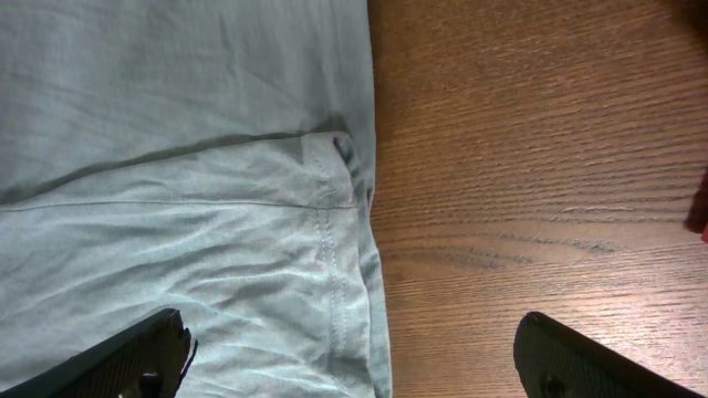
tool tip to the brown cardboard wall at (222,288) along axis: No brown cardboard wall in view
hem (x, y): (331,243)
